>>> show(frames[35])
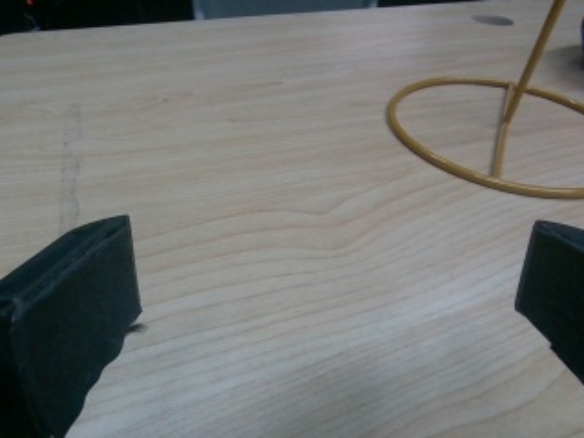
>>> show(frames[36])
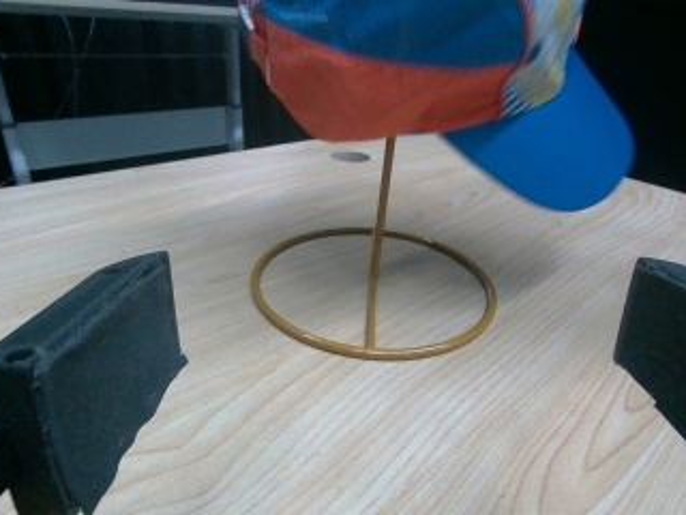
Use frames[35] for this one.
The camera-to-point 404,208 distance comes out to 20.3 cm.
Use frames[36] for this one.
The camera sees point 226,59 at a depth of 171.4 cm.
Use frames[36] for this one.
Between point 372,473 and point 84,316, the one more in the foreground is point 84,316.
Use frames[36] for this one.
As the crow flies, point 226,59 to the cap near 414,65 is 171.3 cm.
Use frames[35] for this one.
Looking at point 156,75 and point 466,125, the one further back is point 156,75.
